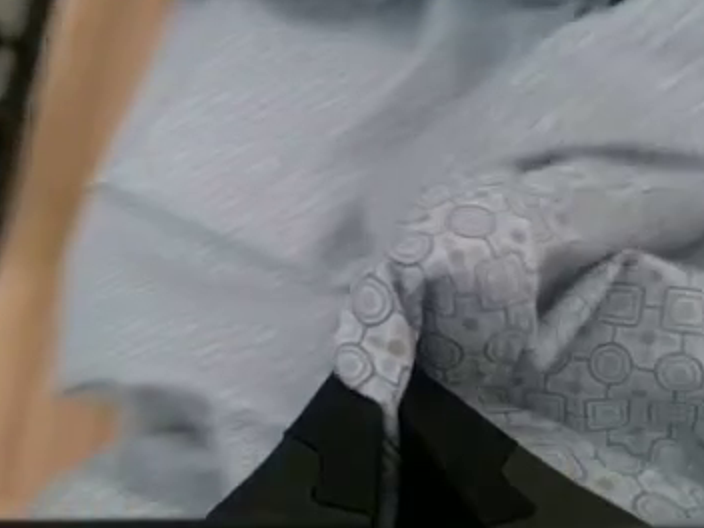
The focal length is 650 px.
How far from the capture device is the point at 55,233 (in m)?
0.256

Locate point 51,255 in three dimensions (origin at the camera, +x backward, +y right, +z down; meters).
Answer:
(-0.253, -0.121, -0.004)

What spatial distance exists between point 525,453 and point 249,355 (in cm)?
13.0

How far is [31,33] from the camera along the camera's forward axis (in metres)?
0.293

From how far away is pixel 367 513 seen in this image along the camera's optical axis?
60mm

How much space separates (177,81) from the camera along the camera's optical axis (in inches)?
9.66

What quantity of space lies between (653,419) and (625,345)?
0.055 feet

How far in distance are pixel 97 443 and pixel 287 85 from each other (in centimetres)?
14.6

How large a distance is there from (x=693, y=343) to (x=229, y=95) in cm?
17.4

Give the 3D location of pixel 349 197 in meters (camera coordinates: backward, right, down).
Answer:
(-0.216, -0.001, -0.022)

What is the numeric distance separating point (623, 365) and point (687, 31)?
0.308 feet

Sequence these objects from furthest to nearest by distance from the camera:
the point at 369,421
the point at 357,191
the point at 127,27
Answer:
1. the point at 127,27
2. the point at 357,191
3. the point at 369,421

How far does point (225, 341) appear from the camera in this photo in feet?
0.645

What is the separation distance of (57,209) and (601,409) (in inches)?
8.63

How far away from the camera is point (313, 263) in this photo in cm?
20.8

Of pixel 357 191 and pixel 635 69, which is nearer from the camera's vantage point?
pixel 635 69

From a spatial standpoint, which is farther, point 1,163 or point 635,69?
point 1,163

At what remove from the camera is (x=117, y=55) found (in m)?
0.281

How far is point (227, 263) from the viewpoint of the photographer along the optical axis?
0.211 m

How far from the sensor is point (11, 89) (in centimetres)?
28.1

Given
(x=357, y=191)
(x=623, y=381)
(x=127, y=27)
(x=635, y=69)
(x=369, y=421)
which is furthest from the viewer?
(x=127, y=27)

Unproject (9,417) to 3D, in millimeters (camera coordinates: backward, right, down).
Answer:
(-234, -128, 57)
